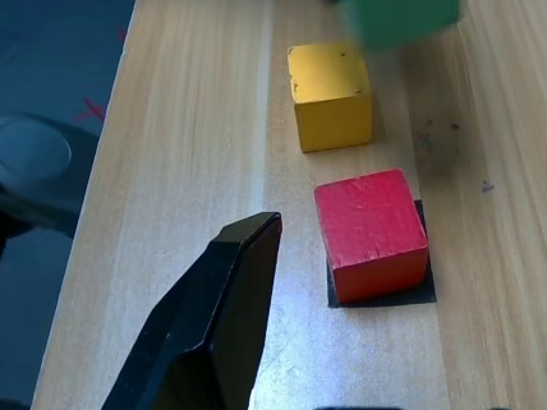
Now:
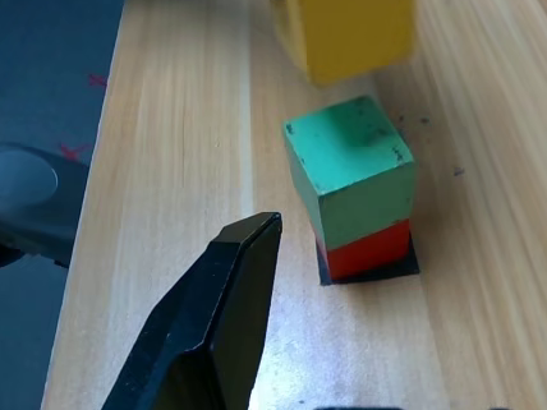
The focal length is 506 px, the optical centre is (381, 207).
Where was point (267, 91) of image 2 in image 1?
[287, 81]
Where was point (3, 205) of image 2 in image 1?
[14, 177]
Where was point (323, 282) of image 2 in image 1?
[331, 304]
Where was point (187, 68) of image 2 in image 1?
[203, 49]
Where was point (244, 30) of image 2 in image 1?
[267, 9]
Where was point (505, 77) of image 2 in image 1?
out of view
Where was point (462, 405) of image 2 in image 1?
out of view
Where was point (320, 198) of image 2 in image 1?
moved
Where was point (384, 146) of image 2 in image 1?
moved
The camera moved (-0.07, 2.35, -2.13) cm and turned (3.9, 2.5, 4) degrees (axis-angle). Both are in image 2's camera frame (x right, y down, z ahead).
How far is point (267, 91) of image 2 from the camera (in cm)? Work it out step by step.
Match in image 1: (287, 81)
Lens distortion: small
Corrected for the turn = (287, 81) rotated by (-3.9, -2.5, -4) degrees = (258, 124)
Shift in y = 124 - 91 = 33 px
Pixels from centre = 124 - 207 = -83 px
Depth = (focal length · move down - pixels from centre · move ahead) / shift = (506 · 2.35 - (-83) · (-2.13)) / 33 = (1189.1 - 176.79) / 33 = 1012.31 / 33 = 30.7 cm
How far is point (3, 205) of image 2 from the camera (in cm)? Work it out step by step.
Match in image 1: (14, 177)
Lens distortion: small
Corrected for the turn = (14, 177) rotated by (-3.9, -2.5, -4) degrees = (-21, 238)
Shift in y = 238 - 205 = 33 px
Pixels from centre = 238 - 207 = 31 px
Depth = (focal length · move down - pixels from centre · move ahead) / shift = (506 · 2.35 - 31 · (-2.13)) / 33 = (1189.1 - (-66.03)) / 33 = 1255.13 / 33 = 38.0 cm
